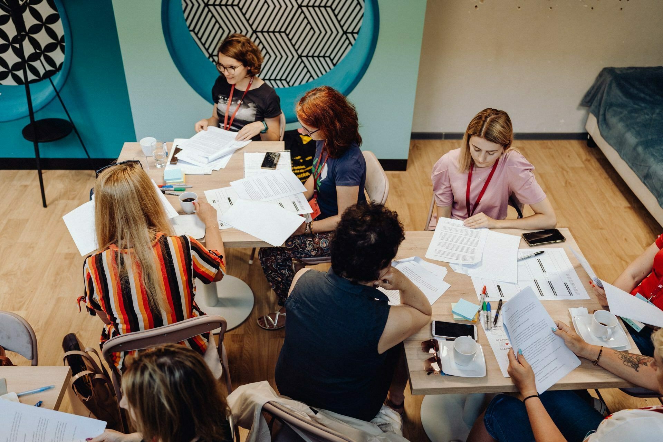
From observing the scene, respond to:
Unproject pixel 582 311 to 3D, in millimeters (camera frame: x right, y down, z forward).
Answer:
(946, 341, 1910)

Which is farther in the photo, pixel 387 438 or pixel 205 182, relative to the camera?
pixel 205 182

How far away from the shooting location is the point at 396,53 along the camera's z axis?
3727 mm

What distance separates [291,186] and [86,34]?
230 cm

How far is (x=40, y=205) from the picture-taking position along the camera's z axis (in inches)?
149

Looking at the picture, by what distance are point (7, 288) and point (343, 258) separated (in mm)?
2496

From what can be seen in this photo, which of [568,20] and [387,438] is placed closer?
[387,438]

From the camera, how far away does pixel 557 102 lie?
15.0ft

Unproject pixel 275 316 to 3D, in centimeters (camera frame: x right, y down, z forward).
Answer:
(-33, 55, 292)

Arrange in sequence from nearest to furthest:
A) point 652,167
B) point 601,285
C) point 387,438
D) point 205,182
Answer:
point 387,438
point 601,285
point 205,182
point 652,167

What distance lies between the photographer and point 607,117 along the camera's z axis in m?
4.24

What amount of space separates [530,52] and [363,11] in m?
1.55

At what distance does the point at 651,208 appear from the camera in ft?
11.8

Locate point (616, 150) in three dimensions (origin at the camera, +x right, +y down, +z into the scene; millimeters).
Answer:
(2273, -565, 4035)

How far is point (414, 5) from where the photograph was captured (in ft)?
11.6

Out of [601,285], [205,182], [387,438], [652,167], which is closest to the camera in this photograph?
[387,438]

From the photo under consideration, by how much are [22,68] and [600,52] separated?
15.4ft

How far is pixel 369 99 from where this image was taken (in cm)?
392

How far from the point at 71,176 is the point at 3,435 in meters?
3.08

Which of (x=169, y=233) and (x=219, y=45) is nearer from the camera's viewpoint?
(x=169, y=233)

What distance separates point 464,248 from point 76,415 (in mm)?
1580

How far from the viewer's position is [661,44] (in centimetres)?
433

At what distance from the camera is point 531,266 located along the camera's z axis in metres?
2.12
